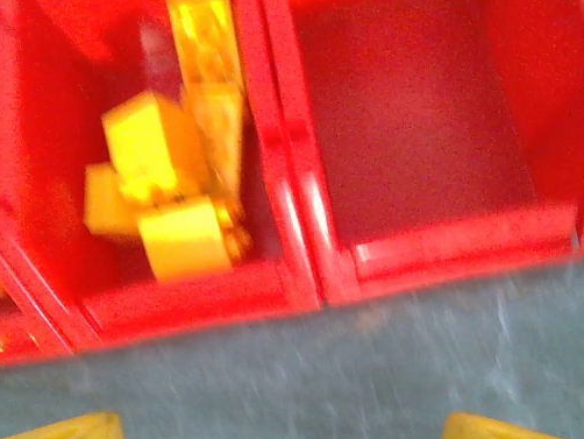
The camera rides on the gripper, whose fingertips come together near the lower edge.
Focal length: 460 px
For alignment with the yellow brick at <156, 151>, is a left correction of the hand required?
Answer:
Yes.
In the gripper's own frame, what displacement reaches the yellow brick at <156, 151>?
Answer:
Left by 2.2 inches / up by 1.1 inches / forward by 5.4 inches.
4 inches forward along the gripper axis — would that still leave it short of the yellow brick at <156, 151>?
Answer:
Yes.
